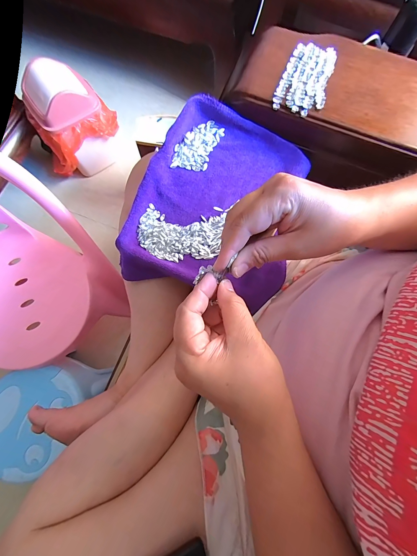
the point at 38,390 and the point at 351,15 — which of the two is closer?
the point at 38,390

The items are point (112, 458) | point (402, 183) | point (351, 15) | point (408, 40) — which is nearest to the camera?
point (402, 183)

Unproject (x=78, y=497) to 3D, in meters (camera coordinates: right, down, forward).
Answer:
(-0.133, 0.224, 0.247)

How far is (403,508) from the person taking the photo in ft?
0.42

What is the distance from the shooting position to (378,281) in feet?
0.76

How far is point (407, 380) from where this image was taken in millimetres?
153

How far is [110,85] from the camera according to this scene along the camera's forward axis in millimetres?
1085

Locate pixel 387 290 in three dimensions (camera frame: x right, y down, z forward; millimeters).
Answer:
(164, 12, 221)

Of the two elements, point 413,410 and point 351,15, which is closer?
point 413,410

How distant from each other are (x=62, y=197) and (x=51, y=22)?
2.143ft

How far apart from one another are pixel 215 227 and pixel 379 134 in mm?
242

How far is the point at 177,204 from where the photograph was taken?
332 millimetres

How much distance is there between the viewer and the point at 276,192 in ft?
0.59

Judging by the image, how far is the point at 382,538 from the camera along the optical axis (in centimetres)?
13.5

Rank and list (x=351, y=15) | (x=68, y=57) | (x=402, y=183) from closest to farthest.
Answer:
(x=402, y=183)
(x=351, y=15)
(x=68, y=57)

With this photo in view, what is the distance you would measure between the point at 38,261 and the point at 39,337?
0.22m

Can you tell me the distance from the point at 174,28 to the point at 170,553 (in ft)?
4.34

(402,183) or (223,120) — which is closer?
(402,183)

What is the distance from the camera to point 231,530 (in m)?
0.25

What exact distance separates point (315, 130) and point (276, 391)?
1.101 feet

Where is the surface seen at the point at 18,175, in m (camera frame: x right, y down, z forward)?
(-0.392, -0.212, 0.497)

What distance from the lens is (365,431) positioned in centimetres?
16.1

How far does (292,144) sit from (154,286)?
0.956 feet
